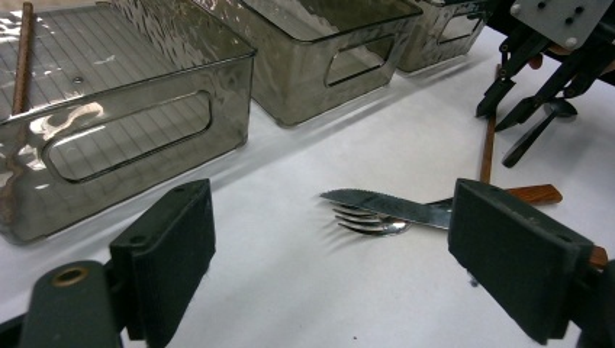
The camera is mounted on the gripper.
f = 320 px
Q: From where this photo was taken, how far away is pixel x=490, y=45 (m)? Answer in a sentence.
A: In camera coordinates, pixel x=490, y=45 has a depth of 0.458m.
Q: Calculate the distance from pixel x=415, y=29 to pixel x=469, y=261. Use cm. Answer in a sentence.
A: A string stretched from pixel x=415, y=29 to pixel x=469, y=261 would measure 29.3cm.
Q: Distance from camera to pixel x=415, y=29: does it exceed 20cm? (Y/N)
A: Y.
